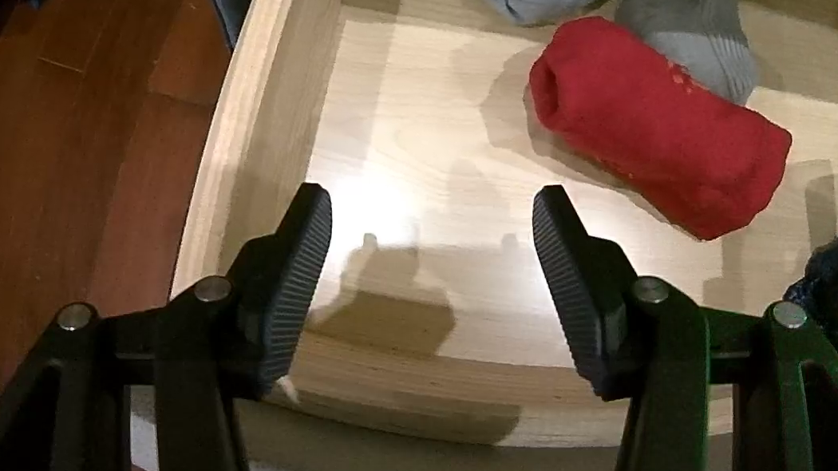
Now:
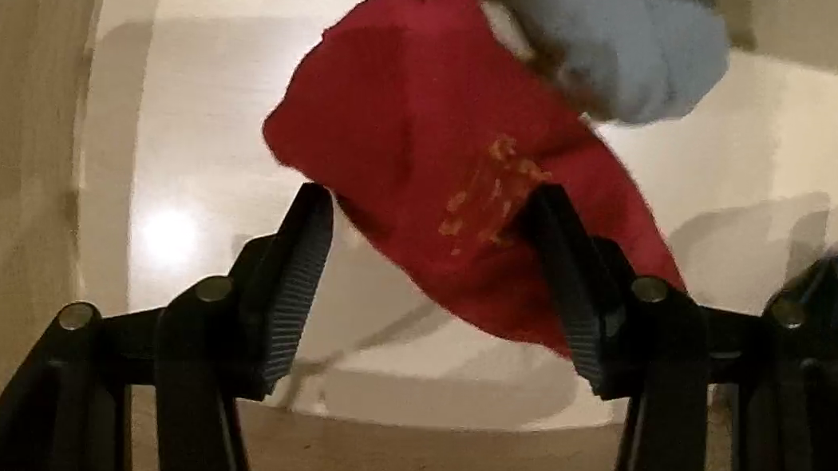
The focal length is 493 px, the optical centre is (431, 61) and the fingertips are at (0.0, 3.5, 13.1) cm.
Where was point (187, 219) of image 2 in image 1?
[405, 195]
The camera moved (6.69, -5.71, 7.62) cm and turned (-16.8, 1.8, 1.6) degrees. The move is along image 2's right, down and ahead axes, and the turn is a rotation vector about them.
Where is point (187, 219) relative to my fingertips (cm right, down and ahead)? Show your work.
In image 1: (405, 195)
Lens distortion: too large to triangulate
Estimated depth ~ 14.8 cm
Right of the camera ~ -8.4 cm
Down from the camera ~ 5.4 cm
Offset = (right, down, depth) - fingertips = (-8.4, 5.4, 14.8) - (0.0, 3.5, 13.1) = (-8.4, 1.9, 1.7) cm
Would the fingertips close on that exact spot? no
